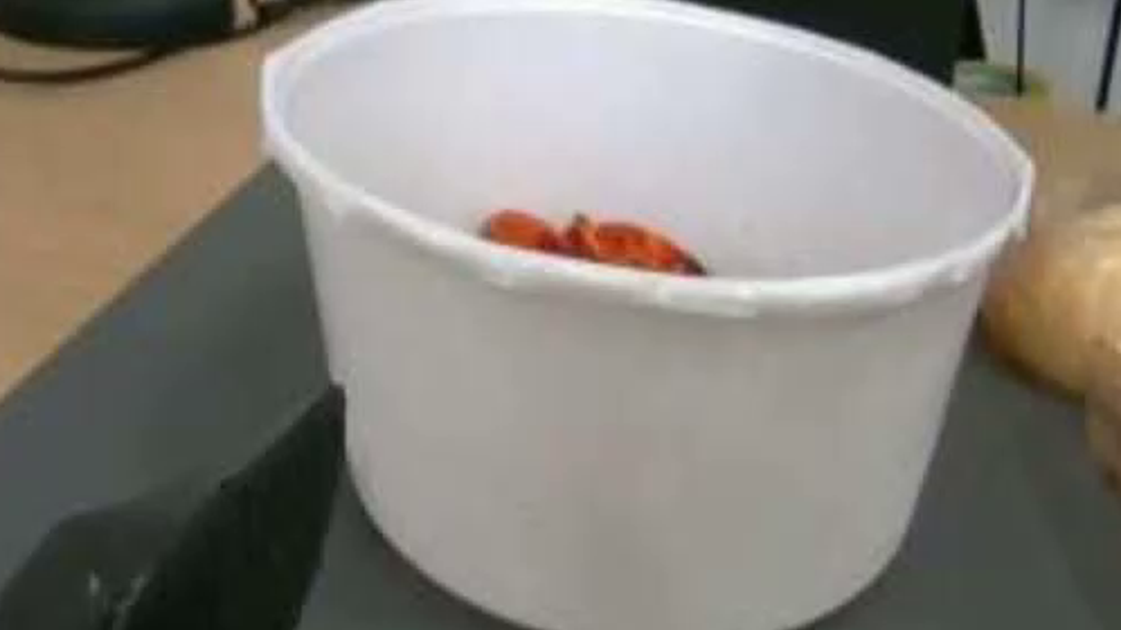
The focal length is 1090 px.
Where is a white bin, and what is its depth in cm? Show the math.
Pixel: (651, 462)
Opposite edges: (309, 252), (949, 392)
Size in the image = √((949 − 309)² + (392 − 252)²) = 655 px
Real size ≈ 16.7 cm
Distance = focal length × real size ÷ size in the image = 1090 × 16.7 ÷ 655 = 27.8 cm
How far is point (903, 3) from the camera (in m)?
0.658
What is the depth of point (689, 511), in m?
0.264
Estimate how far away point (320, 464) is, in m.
0.117
